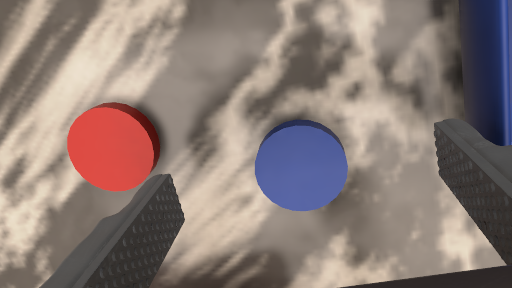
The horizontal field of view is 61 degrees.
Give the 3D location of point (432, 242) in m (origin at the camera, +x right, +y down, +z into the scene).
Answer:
(0.090, 0.050, 0.222)

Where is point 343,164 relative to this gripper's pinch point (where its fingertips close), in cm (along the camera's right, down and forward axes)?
(2.2, -0.3, 1.8)

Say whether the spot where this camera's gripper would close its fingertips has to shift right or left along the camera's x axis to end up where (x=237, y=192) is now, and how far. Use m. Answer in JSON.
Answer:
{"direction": "left", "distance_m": 0.029}

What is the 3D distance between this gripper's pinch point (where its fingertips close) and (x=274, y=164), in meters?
0.024

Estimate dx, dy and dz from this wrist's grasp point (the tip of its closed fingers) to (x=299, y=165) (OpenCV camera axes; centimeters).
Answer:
(0.2, -0.3, 2.0)

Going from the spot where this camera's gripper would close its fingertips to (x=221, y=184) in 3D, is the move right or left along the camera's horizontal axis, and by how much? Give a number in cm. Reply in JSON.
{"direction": "left", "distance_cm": 3.7}

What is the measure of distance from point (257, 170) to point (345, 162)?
4.2cm

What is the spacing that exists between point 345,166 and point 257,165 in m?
0.041

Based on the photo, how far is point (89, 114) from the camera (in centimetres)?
20.7

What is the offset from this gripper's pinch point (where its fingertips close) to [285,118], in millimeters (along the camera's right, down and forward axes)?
(-5, -25, 24)

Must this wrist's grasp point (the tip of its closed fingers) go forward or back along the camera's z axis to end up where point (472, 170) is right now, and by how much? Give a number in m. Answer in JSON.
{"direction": "back", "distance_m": 0.051}

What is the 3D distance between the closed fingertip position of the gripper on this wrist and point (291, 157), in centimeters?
2.0

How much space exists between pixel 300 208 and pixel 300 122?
43mm

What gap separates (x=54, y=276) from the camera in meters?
0.124

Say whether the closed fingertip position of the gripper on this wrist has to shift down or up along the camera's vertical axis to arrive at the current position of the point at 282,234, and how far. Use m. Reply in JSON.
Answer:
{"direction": "down", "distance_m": 0.035}

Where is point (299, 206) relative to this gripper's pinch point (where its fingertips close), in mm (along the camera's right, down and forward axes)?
(2, 17, 27)

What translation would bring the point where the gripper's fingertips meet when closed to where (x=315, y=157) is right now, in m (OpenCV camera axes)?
(0.009, -0.007, 0.018)

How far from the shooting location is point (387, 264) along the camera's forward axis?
229 mm

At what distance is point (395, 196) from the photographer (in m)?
0.215

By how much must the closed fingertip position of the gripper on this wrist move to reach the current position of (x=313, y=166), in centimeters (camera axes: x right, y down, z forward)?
(0.8, -0.2, 2.0)
